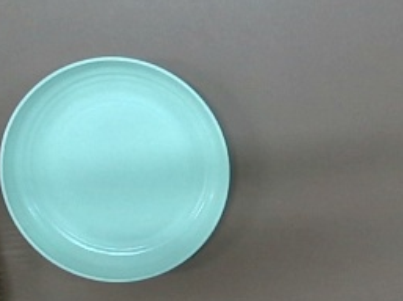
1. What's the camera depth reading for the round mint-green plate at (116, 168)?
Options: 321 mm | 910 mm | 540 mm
540 mm
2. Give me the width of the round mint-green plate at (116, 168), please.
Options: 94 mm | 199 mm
199 mm
